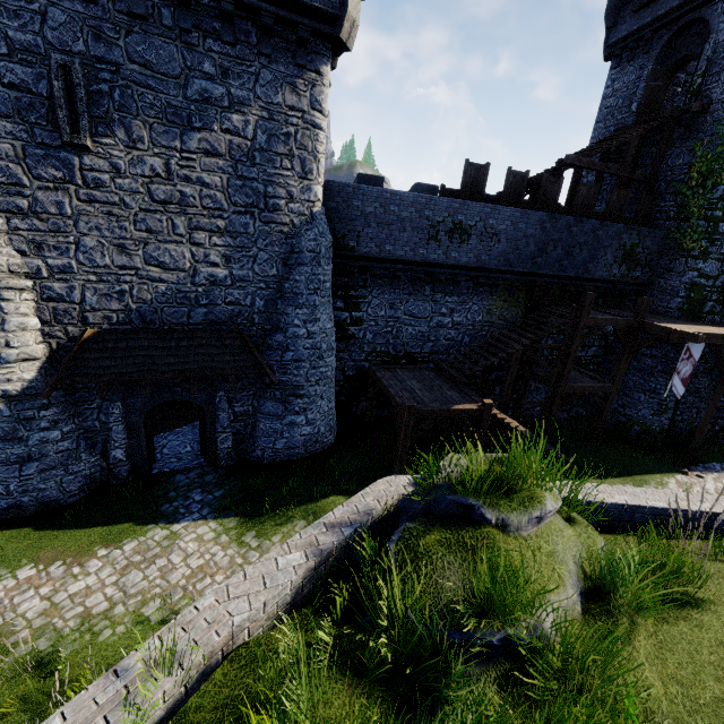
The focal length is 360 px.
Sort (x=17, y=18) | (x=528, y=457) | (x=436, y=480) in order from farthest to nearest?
(x=17, y=18) → (x=436, y=480) → (x=528, y=457)

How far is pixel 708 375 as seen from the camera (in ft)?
59.4

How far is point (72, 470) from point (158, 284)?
637 centimetres

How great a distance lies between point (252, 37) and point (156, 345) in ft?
29.7

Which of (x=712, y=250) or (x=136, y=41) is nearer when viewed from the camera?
(x=136, y=41)

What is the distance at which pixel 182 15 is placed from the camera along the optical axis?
356 inches

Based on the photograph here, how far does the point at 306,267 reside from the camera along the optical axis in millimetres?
12367

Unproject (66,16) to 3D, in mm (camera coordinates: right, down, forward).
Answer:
(-6806, -7951, 8328)

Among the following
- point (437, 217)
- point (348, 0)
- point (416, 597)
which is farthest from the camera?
point (437, 217)

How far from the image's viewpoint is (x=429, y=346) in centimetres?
1744

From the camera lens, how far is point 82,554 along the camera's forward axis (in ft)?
31.3

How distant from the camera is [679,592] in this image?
454 centimetres

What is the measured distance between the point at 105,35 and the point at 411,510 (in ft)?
41.2

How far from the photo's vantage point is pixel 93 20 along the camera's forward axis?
853 centimetres

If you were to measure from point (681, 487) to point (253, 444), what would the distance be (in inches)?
666

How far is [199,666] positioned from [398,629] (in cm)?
192

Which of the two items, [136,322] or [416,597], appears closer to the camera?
[416,597]

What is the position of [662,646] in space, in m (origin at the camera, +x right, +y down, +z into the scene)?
(3.18, 3.02, 3.84)

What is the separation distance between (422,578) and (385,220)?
13.2 metres

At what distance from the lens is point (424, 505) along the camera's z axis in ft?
15.8

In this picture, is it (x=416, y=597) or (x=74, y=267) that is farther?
(x=74, y=267)

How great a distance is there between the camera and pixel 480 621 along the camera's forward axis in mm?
3541

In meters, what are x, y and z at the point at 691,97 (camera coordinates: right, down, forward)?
(15.61, -12.51, 17.14)
